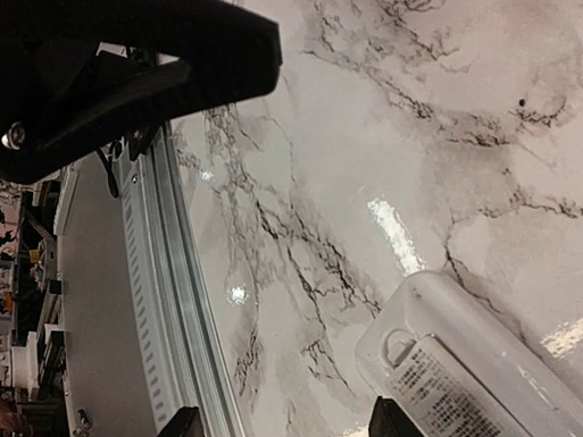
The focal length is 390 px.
**Give me the depth of the remote control @ (481, 403).**
0.095m

**Which sits further from the lens, the aluminium rail @ (163, 297) or the spot at pixel (522, 190)?**
the aluminium rail @ (163, 297)

**0.08m — is the spot at pixel (405, 297) closer than that to the camera?**
no

**Does the spot at pixel (240, 339) or the spot at pixel (180, 175) sit farther from the camera?**
the spot at pixel (180, 175)

**How much farther away does the spot at pixel (155, 408) sit than the spot at pixel (363, 236)?**
0.122m

**Is distance camera to the spot at pixel (271, 185) smaller than 0.54m?**
yes

**Estimate the real-world distance between the spot at pixel (522, 190) and the spot at pixel (155, 408).**
0.307m

